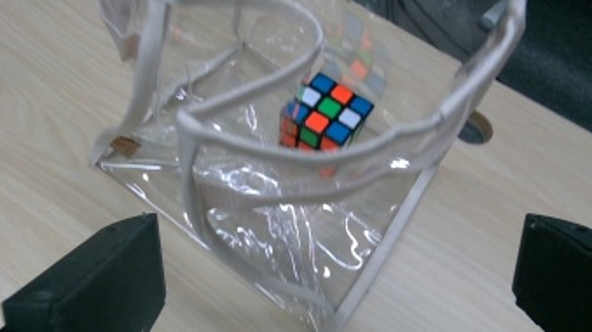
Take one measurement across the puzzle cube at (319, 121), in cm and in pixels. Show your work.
True span ≈ 7.1 cm
Edge pixels: (304, 149), (342, 83)
Span in pixels = √((342 − 304)² + (149 − 83)²) = 76 px
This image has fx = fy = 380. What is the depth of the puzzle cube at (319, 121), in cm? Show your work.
Distance = focal length × true span / span in pixels = 380 × 7.1 / 76 = 35.5 cm
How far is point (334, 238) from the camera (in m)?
0.31
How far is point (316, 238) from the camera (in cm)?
31.2
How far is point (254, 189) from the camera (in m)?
0.33
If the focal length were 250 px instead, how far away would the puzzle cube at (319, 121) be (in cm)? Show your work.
Distance = focal length × true span / span in pixels = 250 × 7.1 / 76 = 23.4 cm
